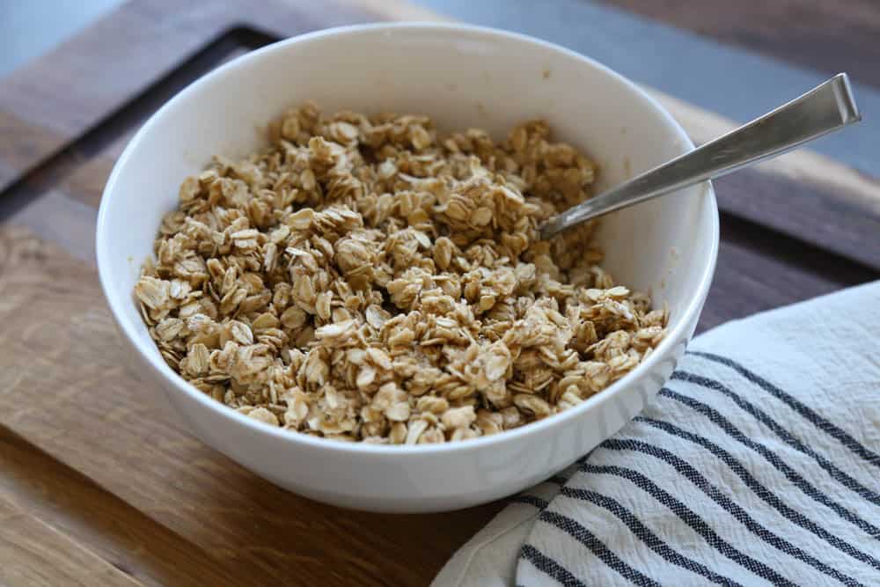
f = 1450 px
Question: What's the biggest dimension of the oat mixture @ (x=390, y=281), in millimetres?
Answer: 170

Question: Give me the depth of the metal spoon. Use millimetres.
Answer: 448

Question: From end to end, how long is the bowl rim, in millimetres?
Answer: 182

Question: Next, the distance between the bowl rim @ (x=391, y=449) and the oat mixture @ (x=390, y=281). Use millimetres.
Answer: 85

